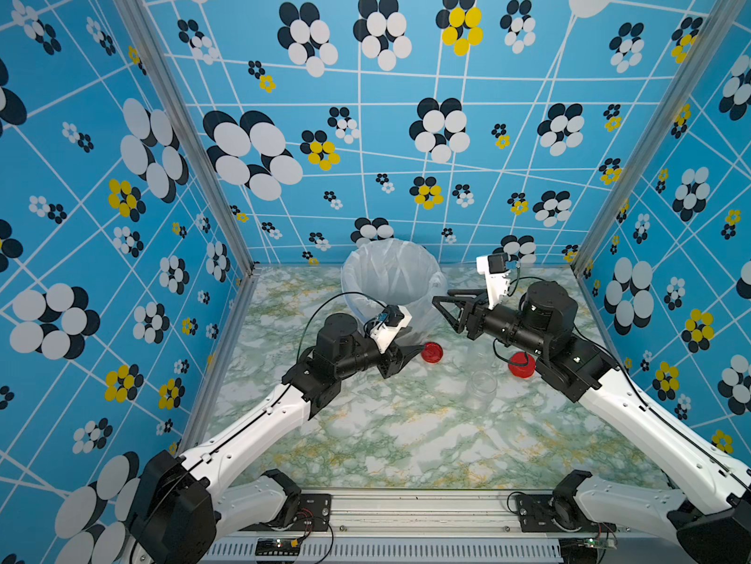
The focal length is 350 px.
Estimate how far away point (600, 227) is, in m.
1.101
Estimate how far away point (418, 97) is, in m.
0.851
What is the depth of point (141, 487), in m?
0.418
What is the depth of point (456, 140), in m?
0.925
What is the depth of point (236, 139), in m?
0.923
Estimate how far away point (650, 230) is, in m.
0.940
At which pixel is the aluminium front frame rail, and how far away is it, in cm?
(364, 528), 74.1 cm
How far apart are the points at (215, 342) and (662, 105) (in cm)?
136.7
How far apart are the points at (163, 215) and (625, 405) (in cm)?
100.2
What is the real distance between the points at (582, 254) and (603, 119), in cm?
45.6
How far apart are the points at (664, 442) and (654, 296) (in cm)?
63.2
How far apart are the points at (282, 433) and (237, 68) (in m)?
0.809
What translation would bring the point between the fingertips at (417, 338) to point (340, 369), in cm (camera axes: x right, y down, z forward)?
-14.6, 4.2, -11.0
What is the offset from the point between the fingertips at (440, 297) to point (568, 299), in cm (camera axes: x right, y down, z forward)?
15.9, 0.3, -16.5
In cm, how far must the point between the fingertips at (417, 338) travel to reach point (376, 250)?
29.1
